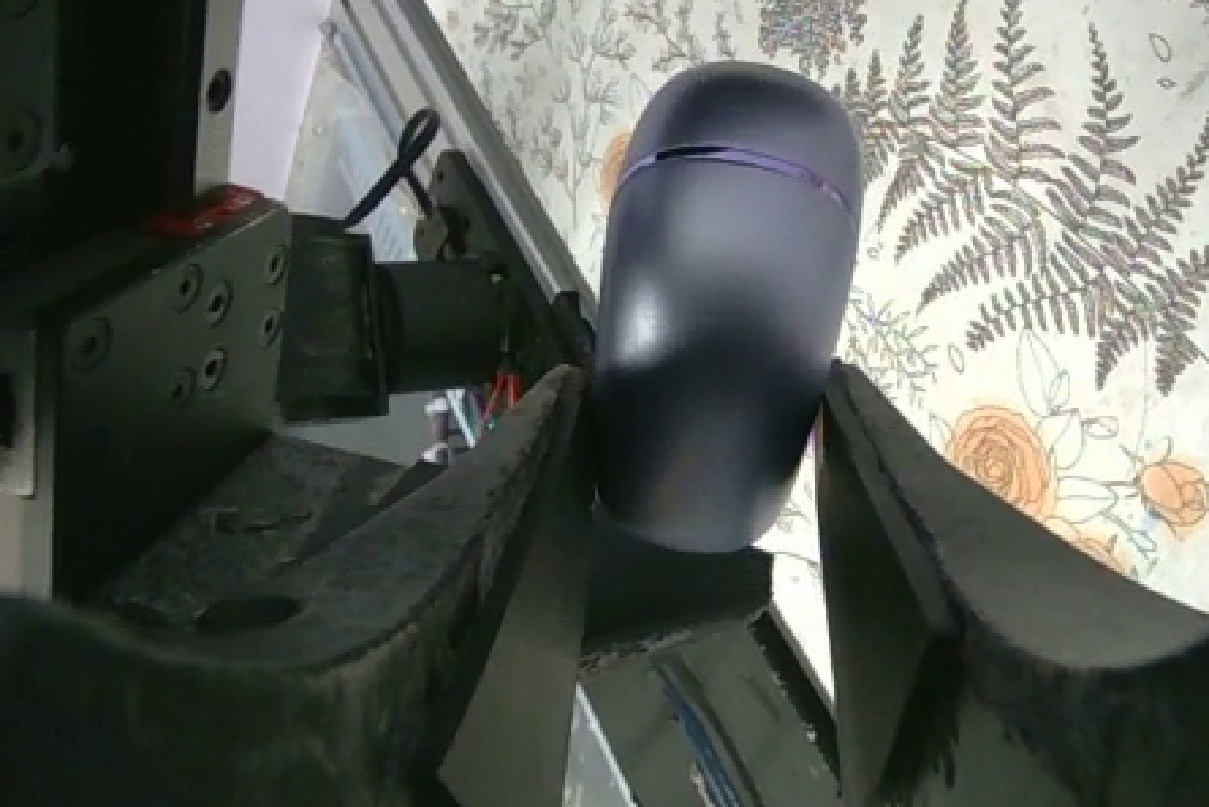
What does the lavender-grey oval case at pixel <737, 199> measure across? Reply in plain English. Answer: The breadth of the lavender-grey oval case at pixel <737, 199> is about 2.5 cm.
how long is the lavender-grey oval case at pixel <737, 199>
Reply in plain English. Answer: Judging from the image, the lavender-grey oval case at pixel <737, 199> is about 5.7 cm long.
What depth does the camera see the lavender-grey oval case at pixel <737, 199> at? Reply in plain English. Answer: Along the camera's viewing axis, the lavender-grey oval case at pixel <737, 199> is 11.9 cm out.
